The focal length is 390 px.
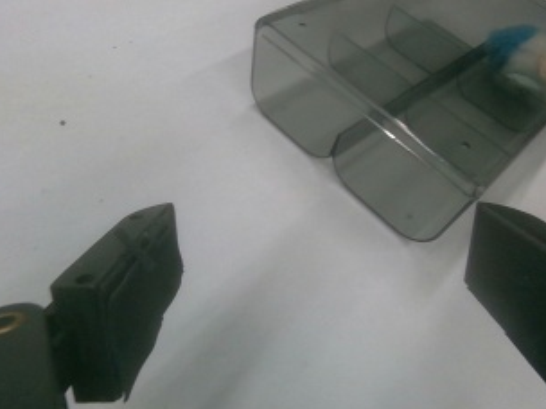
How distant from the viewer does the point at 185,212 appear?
168mm

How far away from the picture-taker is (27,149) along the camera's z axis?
17.4cm

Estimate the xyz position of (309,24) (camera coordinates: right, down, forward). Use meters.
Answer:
(0.019, -0.095, 0.202)

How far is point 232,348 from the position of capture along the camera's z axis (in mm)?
139

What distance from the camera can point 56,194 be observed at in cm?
16.4

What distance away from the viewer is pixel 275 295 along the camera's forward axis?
6.02 inches

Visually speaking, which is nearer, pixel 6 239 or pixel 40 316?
pixel 40 316

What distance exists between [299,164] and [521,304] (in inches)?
5.12

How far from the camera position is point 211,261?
157 mm

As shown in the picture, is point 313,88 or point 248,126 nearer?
point 313,88

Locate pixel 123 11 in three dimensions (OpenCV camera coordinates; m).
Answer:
(-0.093, -0.120, 0.242)

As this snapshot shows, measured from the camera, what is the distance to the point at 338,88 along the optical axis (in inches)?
6.24

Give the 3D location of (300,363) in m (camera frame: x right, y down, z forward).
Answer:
(0.010, 0.057, 0.140)

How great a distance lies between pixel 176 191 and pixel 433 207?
10.8 cm

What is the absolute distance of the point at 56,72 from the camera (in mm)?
203

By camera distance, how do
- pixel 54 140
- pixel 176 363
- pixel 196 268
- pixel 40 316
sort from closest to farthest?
pixel 40 316 → pixel 176 363 → pixel 196 268 → pixel 54 140

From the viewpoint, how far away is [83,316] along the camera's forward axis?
6.4 centimetres

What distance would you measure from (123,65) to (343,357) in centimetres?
18.6

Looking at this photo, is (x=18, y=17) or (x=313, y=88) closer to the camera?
(x=313, y=88)

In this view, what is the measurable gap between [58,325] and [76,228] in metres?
0.102

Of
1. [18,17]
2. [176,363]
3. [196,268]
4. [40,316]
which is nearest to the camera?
[40,316]

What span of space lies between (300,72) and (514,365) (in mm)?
149

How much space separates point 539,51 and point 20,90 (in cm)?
27.2
